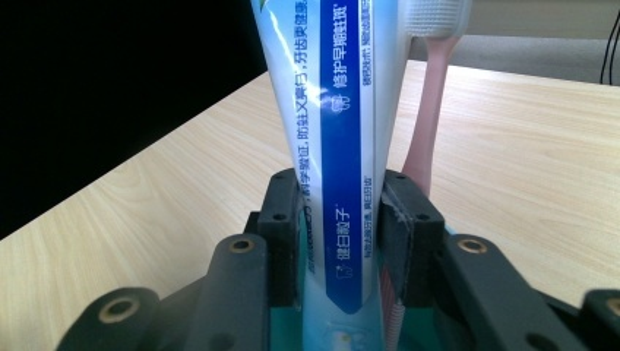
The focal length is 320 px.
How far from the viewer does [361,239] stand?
0.087 m

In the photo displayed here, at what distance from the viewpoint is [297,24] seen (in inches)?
3.05

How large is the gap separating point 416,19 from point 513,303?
2.70 inches

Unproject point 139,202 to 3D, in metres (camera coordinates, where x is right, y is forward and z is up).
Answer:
(-0.181, 0.337, -0.029)

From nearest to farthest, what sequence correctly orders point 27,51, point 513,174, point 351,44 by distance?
point 351,44, point 513,174, point 27,51

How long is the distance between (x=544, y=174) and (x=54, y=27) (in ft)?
3.640

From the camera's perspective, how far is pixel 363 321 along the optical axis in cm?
9.0

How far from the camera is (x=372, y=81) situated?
80mm

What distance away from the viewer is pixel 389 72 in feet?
0.267

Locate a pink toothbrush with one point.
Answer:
(427, 110)

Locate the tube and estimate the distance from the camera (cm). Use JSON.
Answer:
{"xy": [337, 146], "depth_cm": 8.3}

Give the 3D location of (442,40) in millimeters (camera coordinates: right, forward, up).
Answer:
(36, 85, 36)

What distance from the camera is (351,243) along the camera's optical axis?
3.45 inches

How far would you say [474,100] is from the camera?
318 millimetres

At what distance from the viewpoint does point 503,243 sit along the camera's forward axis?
204 millimetres

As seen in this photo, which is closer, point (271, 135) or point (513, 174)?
point (513, 174)

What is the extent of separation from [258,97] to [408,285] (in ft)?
1.323

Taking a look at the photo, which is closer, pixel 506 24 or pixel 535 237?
pixel 535 237

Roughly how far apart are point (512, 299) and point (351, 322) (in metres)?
0.047
